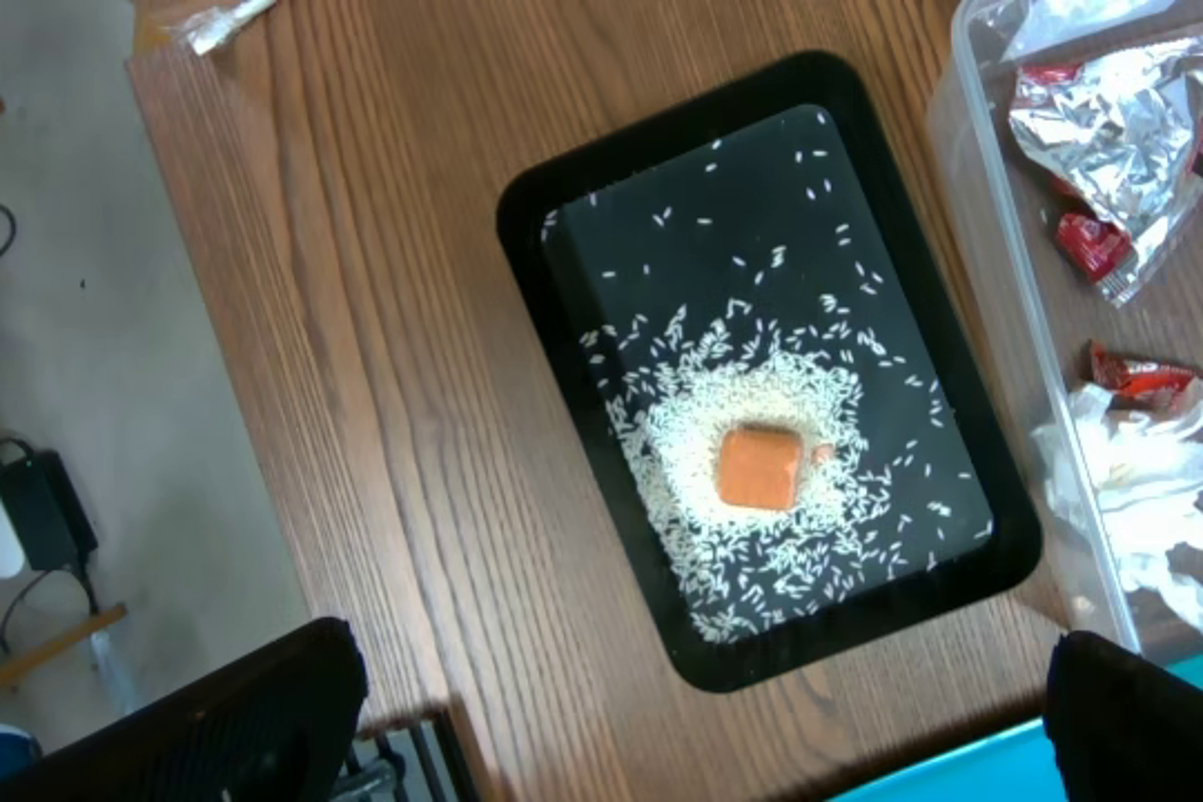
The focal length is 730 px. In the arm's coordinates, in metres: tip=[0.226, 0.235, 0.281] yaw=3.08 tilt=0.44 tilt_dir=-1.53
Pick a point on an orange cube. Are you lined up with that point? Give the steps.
Orange cube: pixel (760, 455)
Spot straight below the gripper: (727, 463)
Error right in the image ~ 0.016 m
Error up in the image ~ 0.004 m
Image right, in the arm's axes = (cos(yaw), sin(yaw)) = (cos(3.08), sin(3.08)) = (-0.998, 0.062)
Image up, in the arm's axes = (-sin(yaw), cos(yaw)) = (-0.062, -0.998)
Move = error right * image right + error up * image up = 0.016 * (-0.998, 0.062) + 0.004 * (-0.062, -0.998) = (-0.016, -0.003) m
New position = tip + move = (0.226, 0.235) + (-0.016, -0.003) = (0.210, 0.232) m
Length of the move = sqrt((-0.016)**2 + (-0.003)**2) = 0.016 m
Lined up (within 0.02 m)? 0.016 < 0.02, so yes
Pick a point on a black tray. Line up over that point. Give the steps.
Black tray: pixel (809, 79)
Spot straight below the gripper: (727, 463)
Error right in the image ~ 0.039 m
Error up in the image ~ 0.195 m
Image right, in the arm's axes = (cos(yaw), sin(yaw)) = (cos(3.08), sin(3.08)) = (-0.998, 0.062)
Image up, in the arm's axes = (-sin(yaw), cos(yaw)) = (-0.062, -0.998)
Move = error right * image right + error up * image up = 0.039 * (-0.998, 0.062) + 0.195 * (-0.062, -0.998) = (-0.051, -0.192) m
New position = tip + move = (0.226, 0.235) + (-0.051, -0.192) = (0.175, 0.043) m
Length of the move = sqrt((-0.051)**2 + (-0.192)**2) = 0.199 m
Lined up before the move (within 0.02 m)? 0.199 >= 0.02, so no
